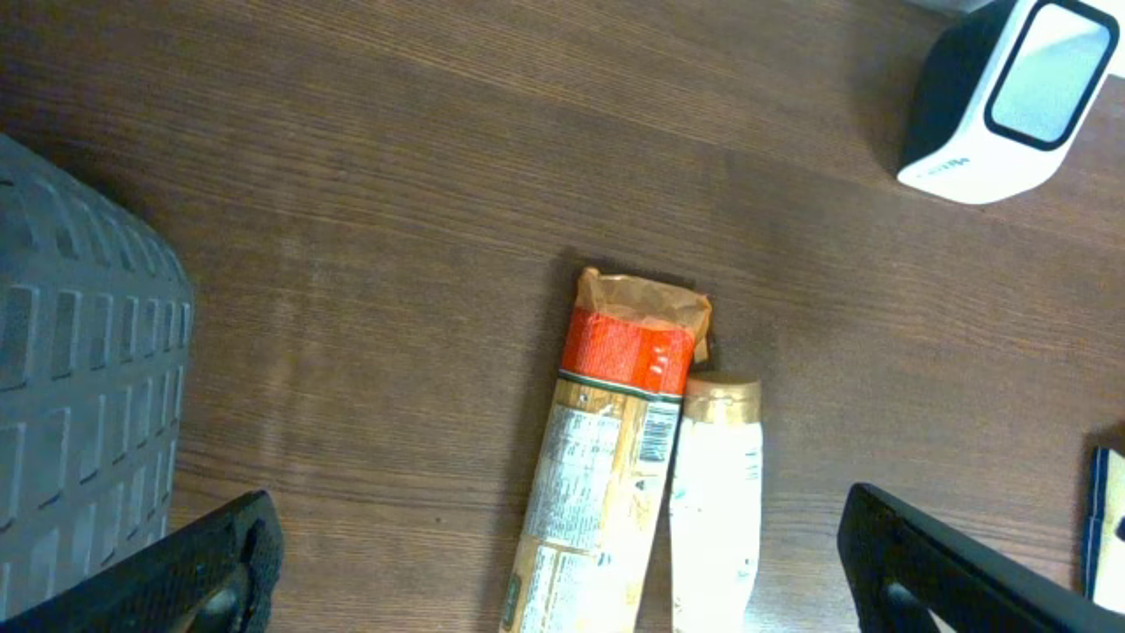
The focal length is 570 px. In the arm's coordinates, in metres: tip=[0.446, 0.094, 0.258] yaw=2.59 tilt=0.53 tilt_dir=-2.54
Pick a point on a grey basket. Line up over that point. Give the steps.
Grey basket: pixel (95, 289)
Where the gripper would land: (462, 379)
Error right in the picture ≈ -0.130 m
Error up in the picture ≈ 0.043 m
Picture right, in the arm's axes = (cos(yaw), sin(yaw)) = (cos(2.59), sin(2.59)) = (-0.852, 0.524)
Picture up, in the arm's axes = (-sin(yaw), cos(yaw)) = (-0.524, -0.852)
Move = error right * picture right + error up * picture up = -0.130 * (-0.852, 0.524) + 0.043 * (-0.524, -0.852) = (0.088, -0.105) m
New position = tip + move = (0.446, 0.094) + (0.088, -0.105) = (0.534, -0.011) m
Length of the move = sqrt(0.088^2 + (-0.105)^2) = 0.137 m
Lined up already (within 0.02 m)? 0.137 >= 0.02, so no
